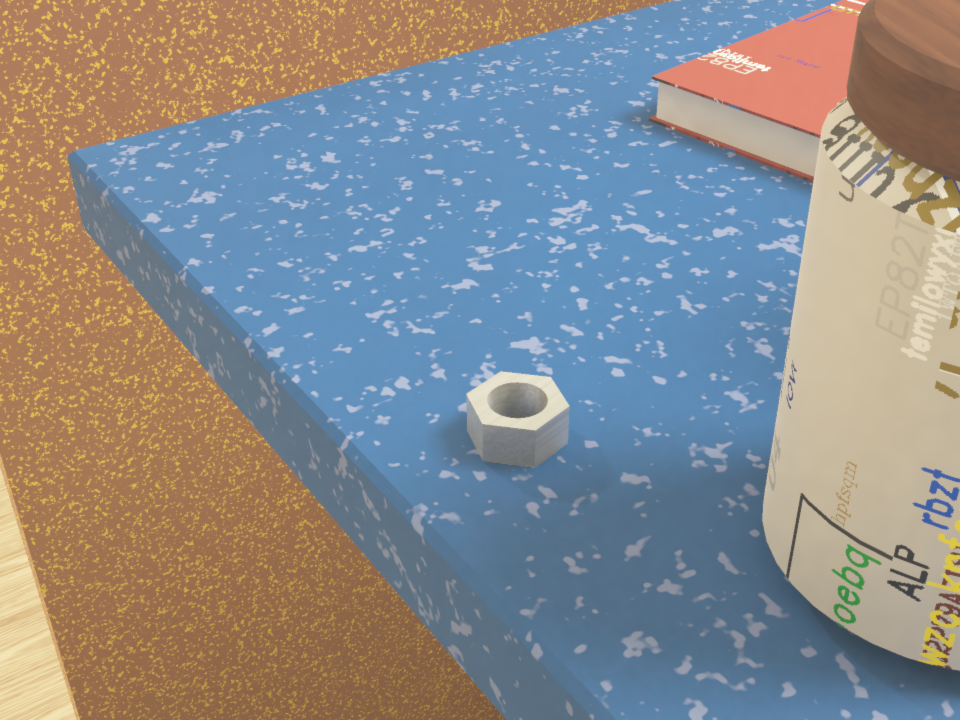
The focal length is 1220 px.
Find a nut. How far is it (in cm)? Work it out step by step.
Location: (517, 433)
Opposite edges: (467, 420), (568, 420)
Apparent span = 568 - 467 = 101 px
Physical span ~ 2.1 cm
Depth = focal length * physical span / apparent span = 1220 * 2.1 / 101 = 25.4 cm
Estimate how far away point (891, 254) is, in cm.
17.3
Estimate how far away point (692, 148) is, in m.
0.385
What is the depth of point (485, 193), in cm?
36.1
